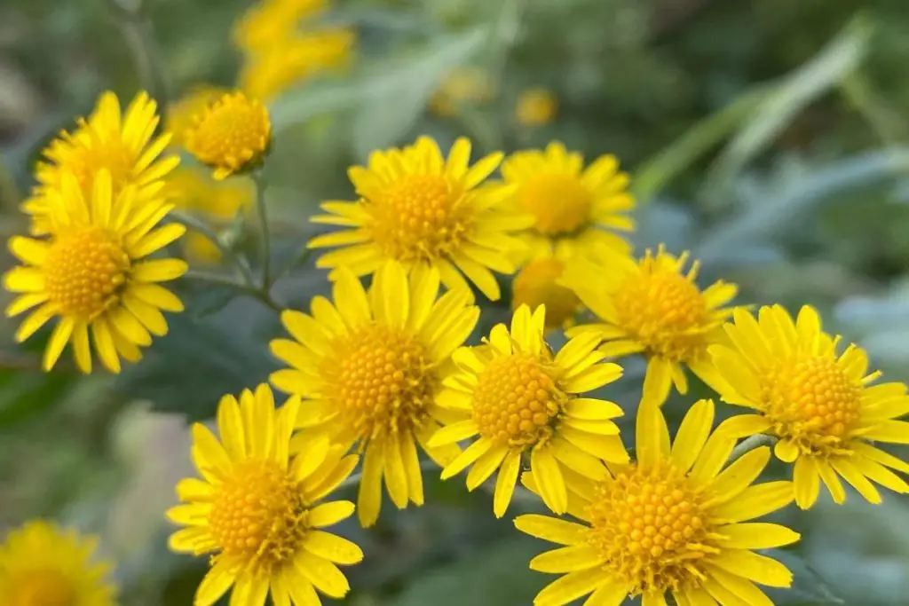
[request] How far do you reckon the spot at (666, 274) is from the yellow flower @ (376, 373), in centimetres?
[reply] approximately 3 centimetres
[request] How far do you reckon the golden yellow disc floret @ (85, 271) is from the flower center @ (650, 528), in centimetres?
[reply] approximately 6 centimetres
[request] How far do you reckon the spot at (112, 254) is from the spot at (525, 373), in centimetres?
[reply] approximately 4 centimetres
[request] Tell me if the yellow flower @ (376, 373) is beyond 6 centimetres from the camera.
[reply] yep
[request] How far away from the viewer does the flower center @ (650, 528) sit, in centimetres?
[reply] approximately 11 centimetres
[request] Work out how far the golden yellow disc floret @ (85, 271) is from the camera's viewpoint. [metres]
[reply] approximately 0.13 metres
